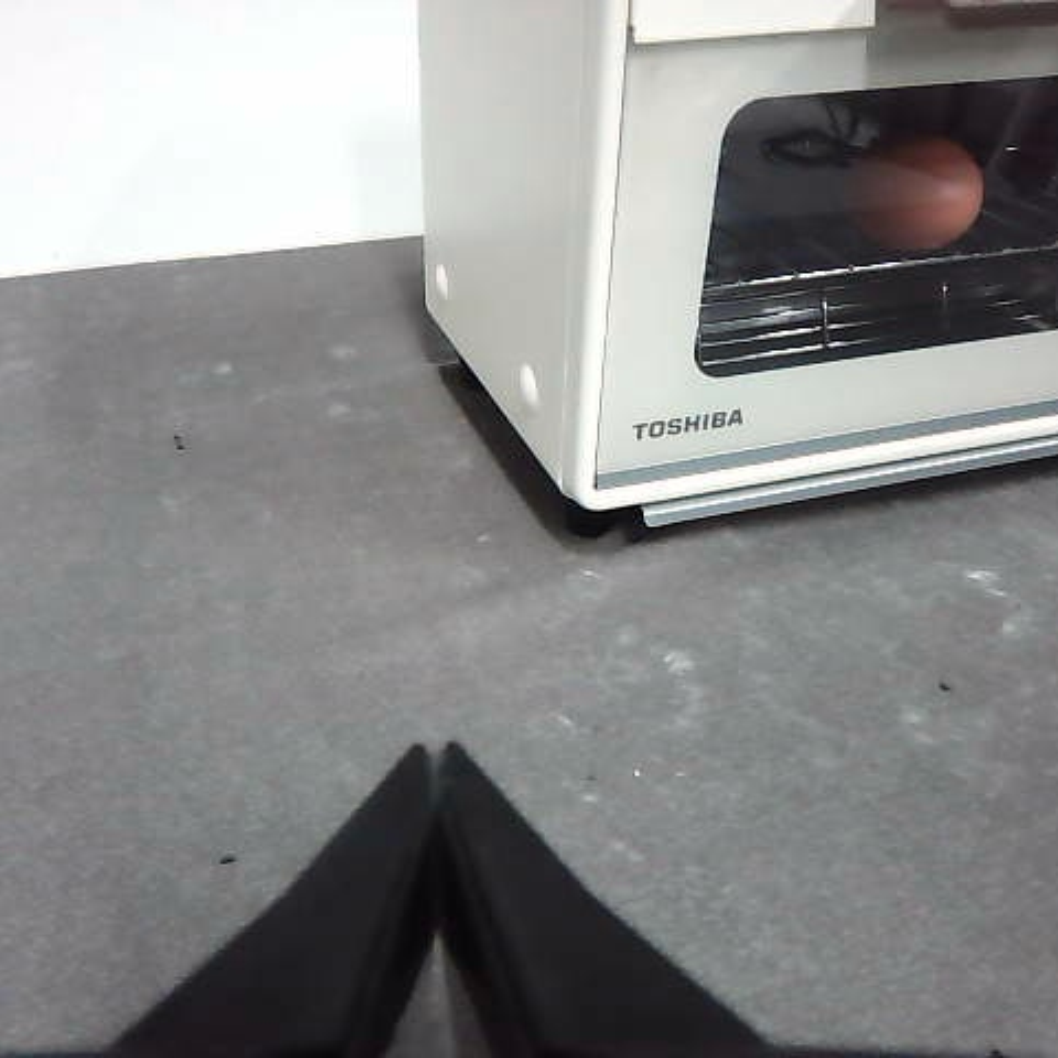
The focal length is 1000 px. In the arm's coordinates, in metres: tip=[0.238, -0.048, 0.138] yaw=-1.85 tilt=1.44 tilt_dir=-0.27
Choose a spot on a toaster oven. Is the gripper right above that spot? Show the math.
Toaster oven: pixel (898, 177)
Going straight down, the gripper lands: below the image
Offset right in the image ≈ 0.148 m
Offset up in the image ≈ 0.242 m
Image right, in the arm's axes = (cos(yaw), sin(yaw)) = (cos(-1.85), sin(-1.85)) = (-0.276, -0.961)
Image up, in the arm's axes = (-sin(yaw), cos(yaw)) = (0.961, -0.276)
Move = offset right * image right + offset up * image up = 0.148 * (-0.276, -0.961) + 0.242 * (0.961, -0.276) = (0.192, -0.209) m
New position = tip + move = (0.238, -0.048) + (0.192, -0.209) = (0.430, -0.257) m
Distance to move = sqrt(0.192^2 + (-0.209)^2) = 0.284 m
Lined up (within 0.02 m)? 0.284 >= 0.02, so no
